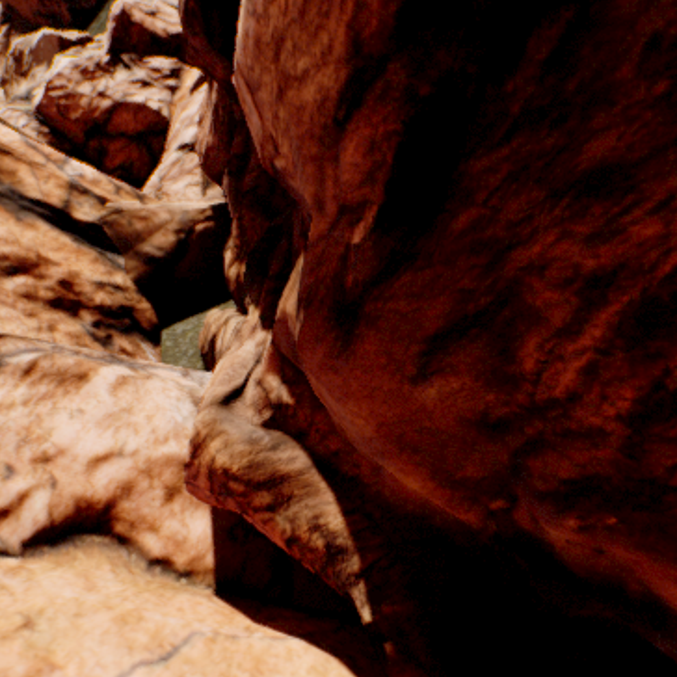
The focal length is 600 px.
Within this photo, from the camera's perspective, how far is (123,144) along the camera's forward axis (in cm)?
3264

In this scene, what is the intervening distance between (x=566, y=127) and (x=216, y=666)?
23.6 feet

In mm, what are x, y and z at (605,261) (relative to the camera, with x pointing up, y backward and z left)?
(489, -3782, -1736)

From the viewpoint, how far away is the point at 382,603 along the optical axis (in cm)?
618

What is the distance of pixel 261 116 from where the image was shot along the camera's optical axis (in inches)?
271

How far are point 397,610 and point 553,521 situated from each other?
220 cm

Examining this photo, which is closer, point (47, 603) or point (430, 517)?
point (430, 517)

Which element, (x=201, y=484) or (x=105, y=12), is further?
(x=105, y=12)

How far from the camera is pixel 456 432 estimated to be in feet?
17.8

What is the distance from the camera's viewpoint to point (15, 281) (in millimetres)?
17011

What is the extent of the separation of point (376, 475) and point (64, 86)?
32840 mm

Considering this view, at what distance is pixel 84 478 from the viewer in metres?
11.1

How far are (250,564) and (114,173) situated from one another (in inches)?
1109

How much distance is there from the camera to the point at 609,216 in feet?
12.7

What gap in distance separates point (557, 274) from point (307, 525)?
499 centimetres

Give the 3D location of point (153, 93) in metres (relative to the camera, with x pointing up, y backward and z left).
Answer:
(12.50, -33.11, 9.42)

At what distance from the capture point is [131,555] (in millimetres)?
10146

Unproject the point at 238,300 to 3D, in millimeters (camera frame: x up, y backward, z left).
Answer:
(911, -15754, 2496)

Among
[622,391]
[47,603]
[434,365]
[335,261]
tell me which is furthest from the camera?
[47,603]

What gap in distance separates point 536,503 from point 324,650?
4377 mm

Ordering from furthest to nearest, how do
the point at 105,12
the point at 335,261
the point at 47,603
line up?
the point at 105,12, the point at 47,603, the point at 335,261

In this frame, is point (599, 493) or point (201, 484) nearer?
point (599, 493)

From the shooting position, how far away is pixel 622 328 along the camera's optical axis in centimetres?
378
